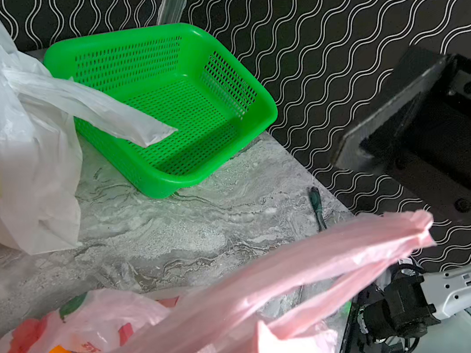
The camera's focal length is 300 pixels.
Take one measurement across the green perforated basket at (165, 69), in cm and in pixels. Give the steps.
True size ≈ 26.8 cm
Edges: (102, 34), (221, 165)
Size in pixels = √((221 - 102)² + (165 - 34)²) = 177 px
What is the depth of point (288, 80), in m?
0.729
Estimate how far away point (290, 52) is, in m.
0.693
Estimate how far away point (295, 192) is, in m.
0.696
